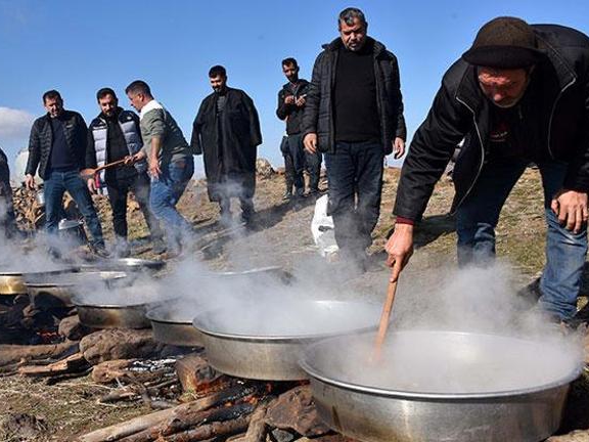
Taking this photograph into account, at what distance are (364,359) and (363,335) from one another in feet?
0.38

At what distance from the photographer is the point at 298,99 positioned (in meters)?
9.32

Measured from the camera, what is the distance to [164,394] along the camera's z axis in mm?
3713

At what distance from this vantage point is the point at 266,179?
14.7m

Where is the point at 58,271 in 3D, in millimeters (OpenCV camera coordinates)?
(-2121, 455, 5897)

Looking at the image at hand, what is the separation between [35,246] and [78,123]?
2020 mm

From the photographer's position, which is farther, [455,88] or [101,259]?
[101,259]

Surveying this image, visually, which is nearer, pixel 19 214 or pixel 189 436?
pixel 189 436

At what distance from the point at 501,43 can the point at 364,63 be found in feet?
10.6

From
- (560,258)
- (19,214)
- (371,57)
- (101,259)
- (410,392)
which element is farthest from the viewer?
(19,214)

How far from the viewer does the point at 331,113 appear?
575cm

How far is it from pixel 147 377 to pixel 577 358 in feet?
7.74

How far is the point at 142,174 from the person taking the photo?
27.7 feet

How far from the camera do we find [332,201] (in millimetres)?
5804

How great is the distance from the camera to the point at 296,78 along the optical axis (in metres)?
9.33

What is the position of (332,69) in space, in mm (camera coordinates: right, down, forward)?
(333, -1322, 5804)

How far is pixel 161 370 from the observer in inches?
157

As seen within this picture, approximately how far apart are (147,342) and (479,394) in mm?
2723

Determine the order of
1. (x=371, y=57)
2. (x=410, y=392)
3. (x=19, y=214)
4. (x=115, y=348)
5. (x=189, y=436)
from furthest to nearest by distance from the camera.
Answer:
1. (x=19, y=214)
2. (x=371, y=57)
3. (x=115, y=348)
4. (x=189, y=436)
5. (x=410, y=392)

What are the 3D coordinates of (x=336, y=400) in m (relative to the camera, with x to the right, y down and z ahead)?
(0.16, 0.66, 2.45)

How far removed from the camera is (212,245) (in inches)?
339

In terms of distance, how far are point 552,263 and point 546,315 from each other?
0.28m

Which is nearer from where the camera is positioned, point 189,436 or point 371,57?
point 189,436
